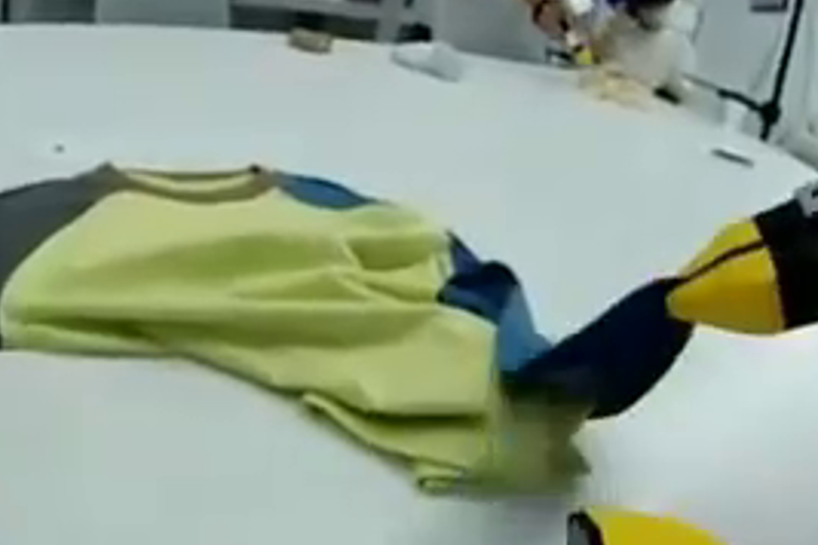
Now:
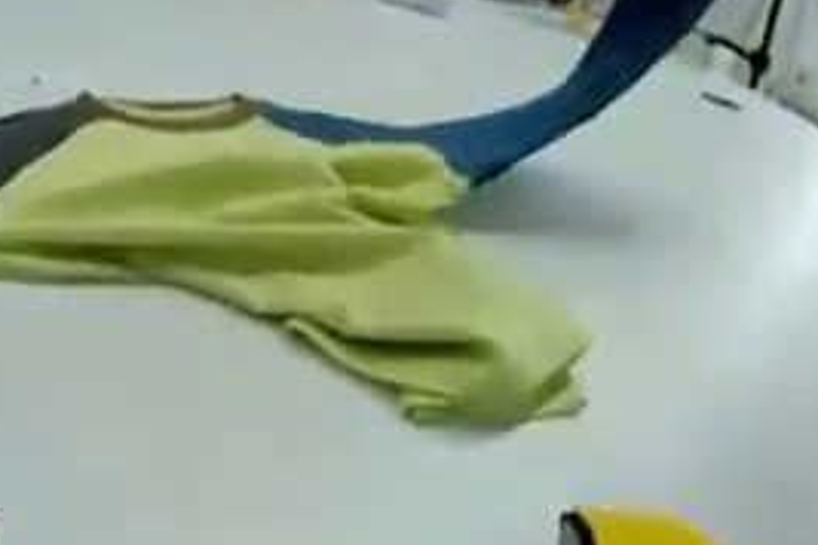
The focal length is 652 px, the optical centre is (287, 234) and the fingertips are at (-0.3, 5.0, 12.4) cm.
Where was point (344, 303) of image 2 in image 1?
[358, 378]
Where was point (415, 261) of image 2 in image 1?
[426, 337]
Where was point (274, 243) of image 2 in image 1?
[291, 319]
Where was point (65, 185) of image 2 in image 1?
[89, 258]
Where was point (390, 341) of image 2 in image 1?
[403, 415]
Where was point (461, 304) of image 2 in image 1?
[470, 378]
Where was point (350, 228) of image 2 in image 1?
[365, 304]
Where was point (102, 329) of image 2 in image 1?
[121, 399]
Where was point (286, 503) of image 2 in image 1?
out of view
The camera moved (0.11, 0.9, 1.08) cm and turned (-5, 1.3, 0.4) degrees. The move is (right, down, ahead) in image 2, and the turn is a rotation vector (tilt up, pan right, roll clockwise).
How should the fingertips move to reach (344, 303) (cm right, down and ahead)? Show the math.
Match in image 1: (358, 378)
Lens distortion: too large to triangulate
Depth ≈ 28.4 cm
Right of the camera = (x − centre x) × depth / focal length = (344 − 287) × 28.4 / 652 = 2.5 cm
Down from the camera = (y − centre y) × depth / focal length = (303 − 234) × 28.4 / 652 = 3.0 cm
From the fingertips = (right, down, depth) − fingertips = (2.5, 3.0, 28.4) − (-0.3, 5.0, 12.4) = (2.8, -2.0, 16.0) cm
Between the fingers? no
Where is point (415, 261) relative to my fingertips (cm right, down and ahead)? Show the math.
Match in image 1: (426, 337)
Lens distortion: too large to triangulate
Depth ≈ 30.4 cm
Right of the camera = (x − centre x) × depth / focal length = (415 − 287) × 30.4 / 652 = 6.0 cm
Down from the camera = (y − centre y) × depth / focal length = (261 − 234) × 30.4 / 652 = 1.3 cm
From the fingertips = (right, down, depth) − fingertips = (6.0, 1.3, 30.4) − (-0.3, 5.0, 12.4) = (6.3, -3.7, 18.0) cm
Between the fingers? no
